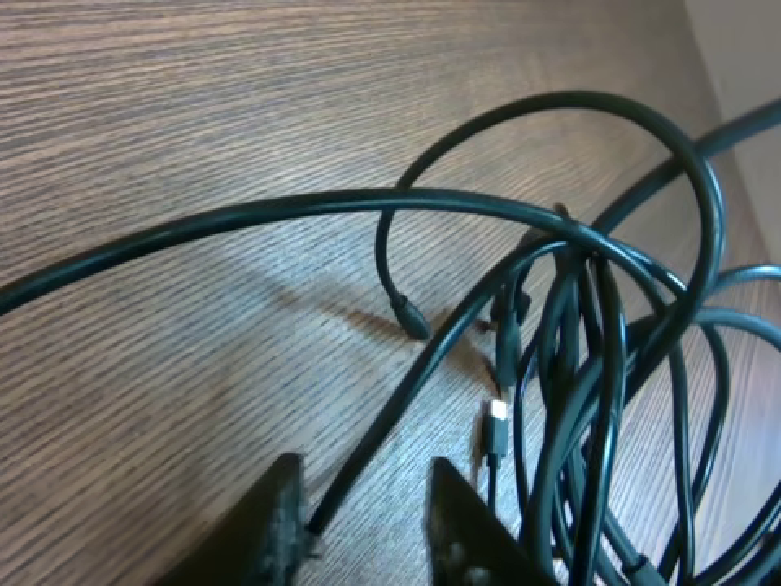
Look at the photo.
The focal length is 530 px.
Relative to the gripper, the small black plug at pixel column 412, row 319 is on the right.
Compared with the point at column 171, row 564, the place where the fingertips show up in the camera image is higher.
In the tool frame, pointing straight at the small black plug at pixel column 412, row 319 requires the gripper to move down.
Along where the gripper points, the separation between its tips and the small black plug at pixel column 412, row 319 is 0.100 m.
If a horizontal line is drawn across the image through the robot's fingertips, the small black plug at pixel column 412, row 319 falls above it.
